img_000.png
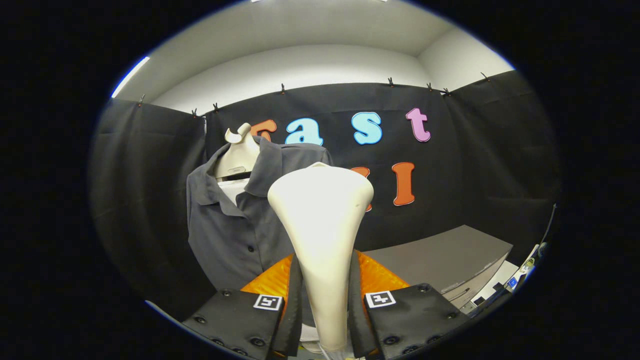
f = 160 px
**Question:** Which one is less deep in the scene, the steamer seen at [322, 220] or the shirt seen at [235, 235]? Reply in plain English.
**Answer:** When the steamer seen at [322, 220] and the shirt seen at [235, 235] are compared by distance to the camera, the closer is the steamer.

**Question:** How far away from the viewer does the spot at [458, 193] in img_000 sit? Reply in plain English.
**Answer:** The spot at [458, 193] in img_000 is at a depth of 41.5 inches.

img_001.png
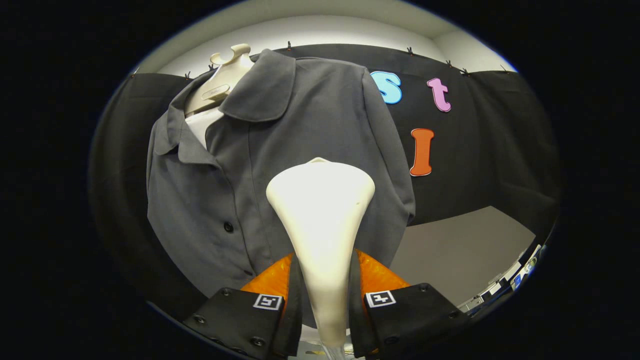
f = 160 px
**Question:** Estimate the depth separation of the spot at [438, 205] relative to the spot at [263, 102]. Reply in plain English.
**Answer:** In this image, the spot at [438, 205] is behind the spot at [263, 102] by roughly 33.3 inches.

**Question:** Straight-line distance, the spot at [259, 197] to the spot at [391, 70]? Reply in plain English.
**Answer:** From the spot at [259, 197] to the spot at [391, 70] it is 42.9 inches.

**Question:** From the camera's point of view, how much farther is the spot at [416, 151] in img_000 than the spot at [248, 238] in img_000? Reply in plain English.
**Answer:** The offset in depth of the spot at [416, 151] in img_000 relative to the spot at [248, 238] in img_000 is 27.4 inches.

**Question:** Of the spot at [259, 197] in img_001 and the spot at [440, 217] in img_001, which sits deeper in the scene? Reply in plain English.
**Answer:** Between the spot at [259, 197] in img_001 and the spot at [440, 217] in img_001, the more distant from the lens is the spot at [440, 217] in img_001.

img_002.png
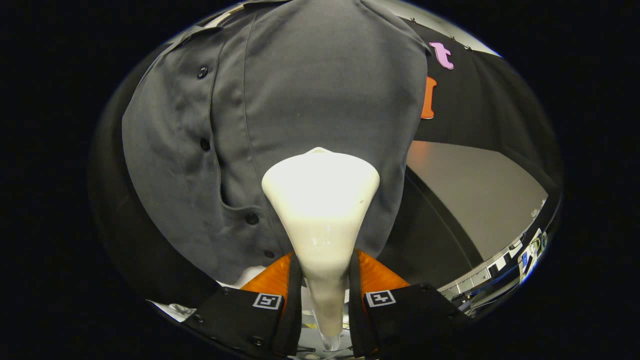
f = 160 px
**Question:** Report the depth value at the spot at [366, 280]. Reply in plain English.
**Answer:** The distance from the camera to the spot at [366, 280] is 3.4 inches.

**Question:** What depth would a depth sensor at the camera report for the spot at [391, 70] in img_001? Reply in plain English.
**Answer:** The distance from the camera to the spot at [391, 70] in img_001 comes out to 27.2 inches.

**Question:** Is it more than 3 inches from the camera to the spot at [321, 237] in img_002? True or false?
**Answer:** true

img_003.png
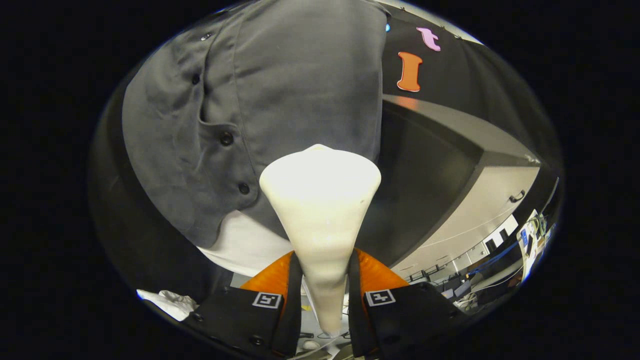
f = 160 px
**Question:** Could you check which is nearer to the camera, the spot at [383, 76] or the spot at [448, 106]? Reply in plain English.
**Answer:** Between the spot at [383, 76] and the spot at [448, 106], the lens is nearest to the spot at [383, 76].

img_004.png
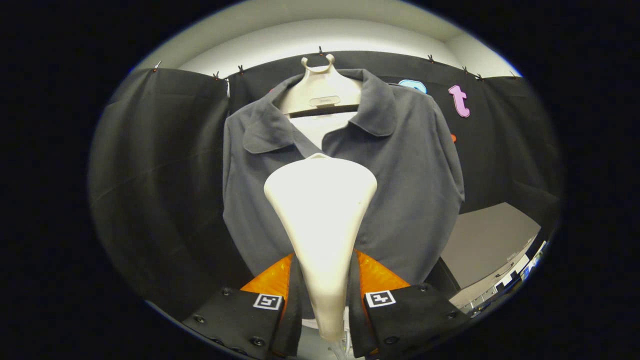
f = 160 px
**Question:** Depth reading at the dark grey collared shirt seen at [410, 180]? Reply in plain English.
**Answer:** From the lens, the dark grey collared shirt seen at [410, 180] is about 9.5 inches away.

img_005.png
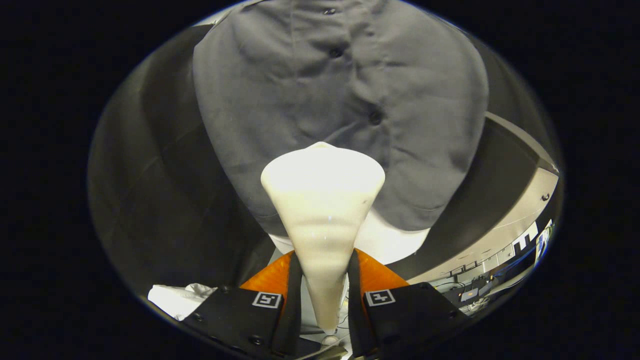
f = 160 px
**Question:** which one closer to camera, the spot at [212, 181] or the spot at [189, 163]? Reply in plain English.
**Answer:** Comparing the spot at [212, 181] with the spot at [189, 163], the nearer to the camera is the spot at [189, 163].

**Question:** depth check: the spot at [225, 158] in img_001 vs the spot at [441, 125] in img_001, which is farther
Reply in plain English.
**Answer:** Comparing how far the spot at [225, 158] in img_001 and the spot at [441, 125] in img_001 are from the camera, the farther is the spot at [441, 125] in img_001.

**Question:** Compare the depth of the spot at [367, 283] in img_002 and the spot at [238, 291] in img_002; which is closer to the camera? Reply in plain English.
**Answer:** Looking at the spot at [367, 283] in img_002 and the spot at [238, 291] in img_002, the camera sits closer to the spot at [238, 291] in img_002.

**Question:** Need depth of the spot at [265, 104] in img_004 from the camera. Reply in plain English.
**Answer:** The spot at [265, 104] in img_004 appears at a camera distance of 9.2 inches.

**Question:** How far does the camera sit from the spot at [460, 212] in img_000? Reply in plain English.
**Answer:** The distance between the lens and the spot at [460, 212] in img_000 is 42.0 inches.

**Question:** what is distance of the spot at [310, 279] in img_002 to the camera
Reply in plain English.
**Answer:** The spot at [310, 279] in img_002 is at a depth of 4.3 inches.

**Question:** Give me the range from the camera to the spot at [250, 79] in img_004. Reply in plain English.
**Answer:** The distance between the lens and the spot at [250, 79] in img_004 is 29.0 inches.

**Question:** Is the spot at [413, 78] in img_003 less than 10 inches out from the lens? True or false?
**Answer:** false

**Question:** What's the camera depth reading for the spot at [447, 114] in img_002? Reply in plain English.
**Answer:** The depth at the spot at [447, 114] in img_002 is 29.2 inches.

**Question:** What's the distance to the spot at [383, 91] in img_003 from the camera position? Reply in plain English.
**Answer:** The depth of the spot at [383, 91] in img_003 is 27.4 inches.

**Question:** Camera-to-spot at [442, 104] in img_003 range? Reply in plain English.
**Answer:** Along the camera's viewing axis, the spot at [442, 104] in img_003 is 28.3 inches out.

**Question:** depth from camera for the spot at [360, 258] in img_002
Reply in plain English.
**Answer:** From the look of it, the spot at [360, 258] in img_002 is 4.7 inches from the camera.

